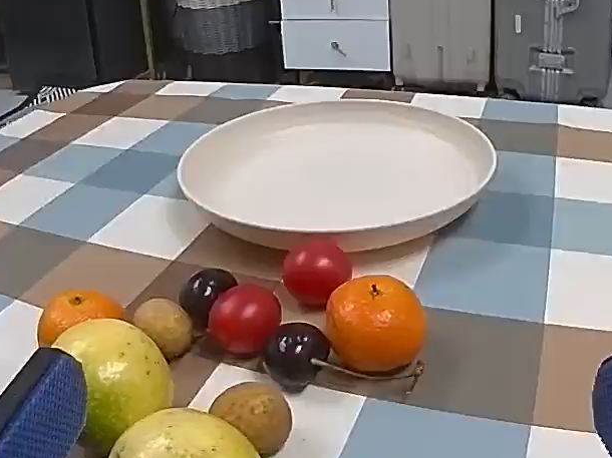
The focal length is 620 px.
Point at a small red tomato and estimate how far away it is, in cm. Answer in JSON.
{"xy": [247, 313], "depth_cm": 24.7}
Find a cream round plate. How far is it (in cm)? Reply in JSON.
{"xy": [363, 172], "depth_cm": 40.8}
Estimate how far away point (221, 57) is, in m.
1.963
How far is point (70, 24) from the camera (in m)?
2.048
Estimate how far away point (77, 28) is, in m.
2.046
